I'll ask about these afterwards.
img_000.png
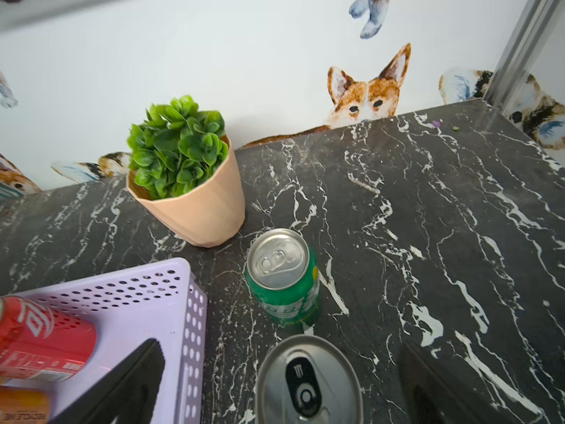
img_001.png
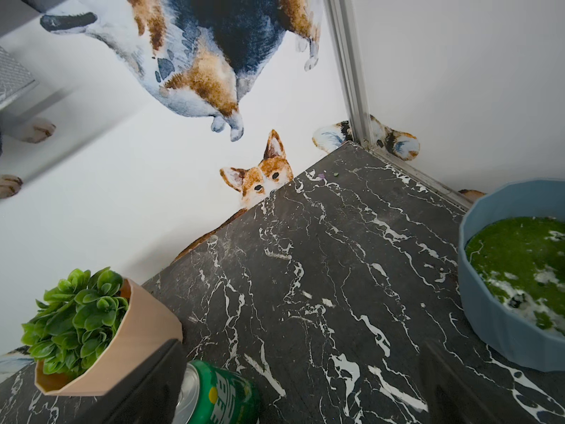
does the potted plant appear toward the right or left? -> left
